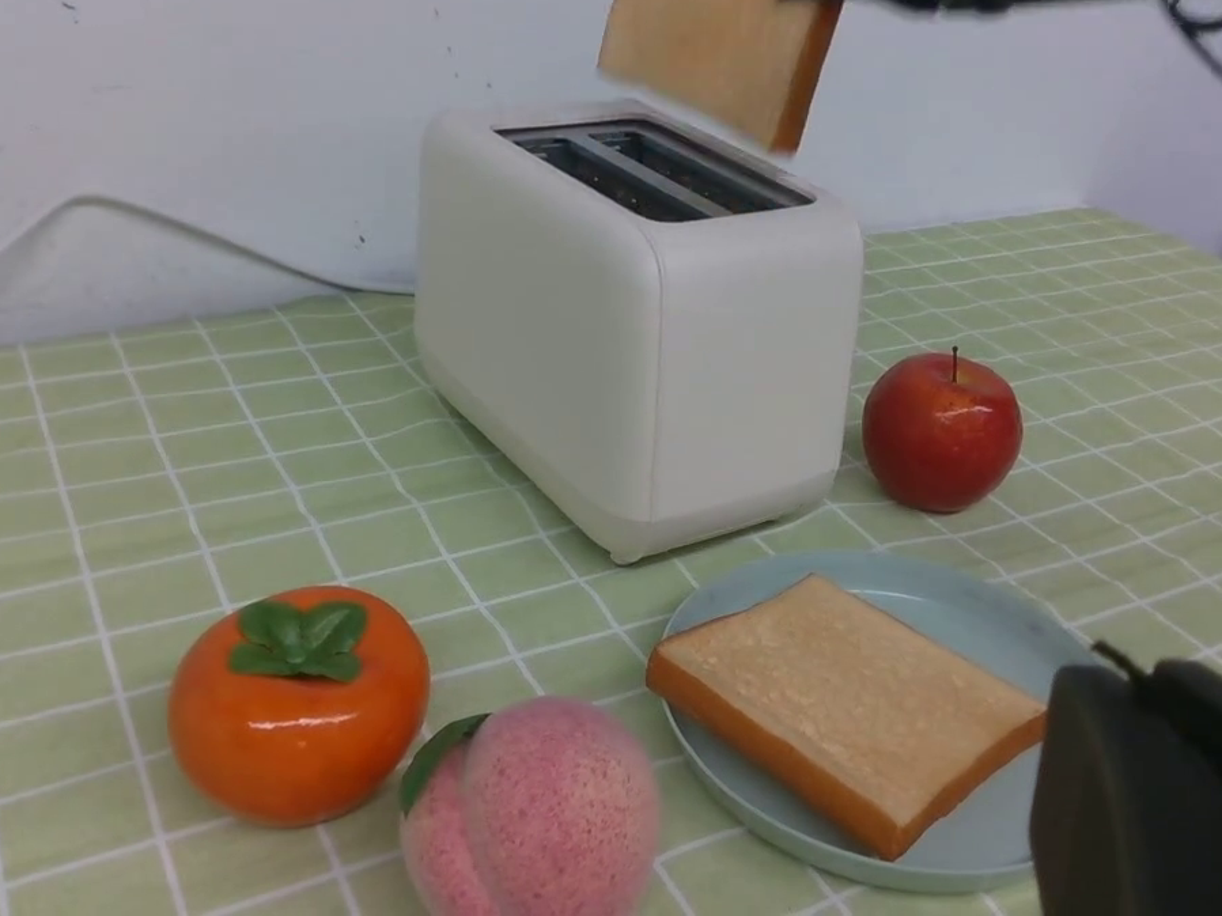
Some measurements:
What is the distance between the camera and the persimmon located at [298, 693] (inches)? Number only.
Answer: 15.6
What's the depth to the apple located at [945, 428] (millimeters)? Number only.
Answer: 601
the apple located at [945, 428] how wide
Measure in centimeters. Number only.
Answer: 8.0
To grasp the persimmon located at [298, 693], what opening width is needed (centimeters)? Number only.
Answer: 7.7
